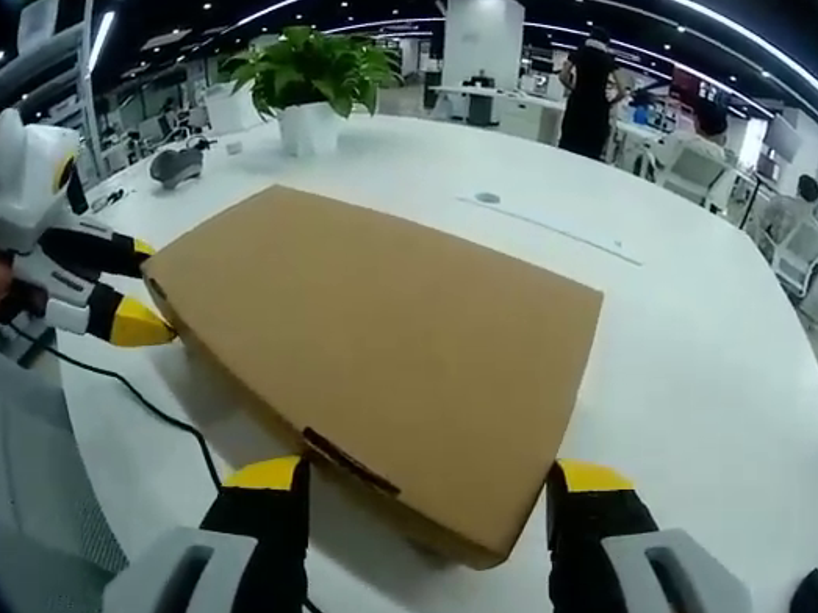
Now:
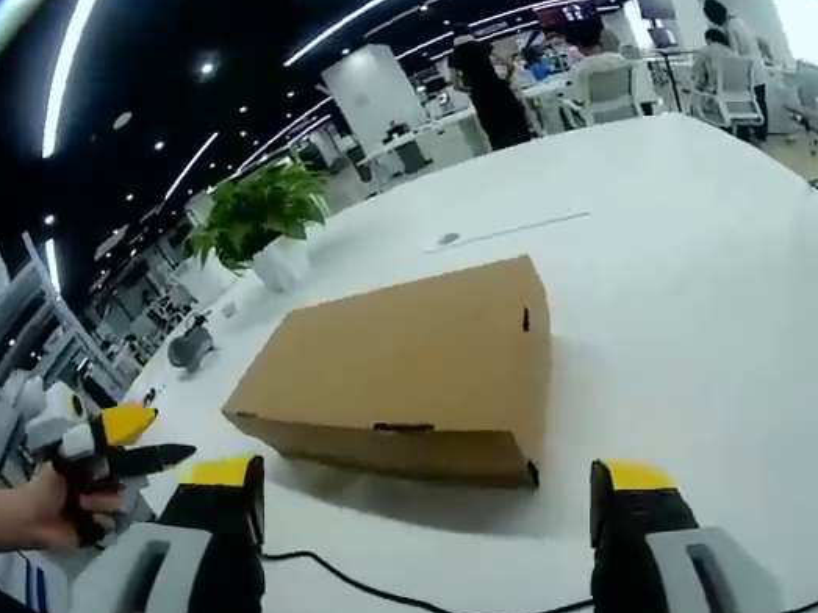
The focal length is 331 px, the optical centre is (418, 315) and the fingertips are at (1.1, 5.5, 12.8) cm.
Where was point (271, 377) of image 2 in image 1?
[213, 250]
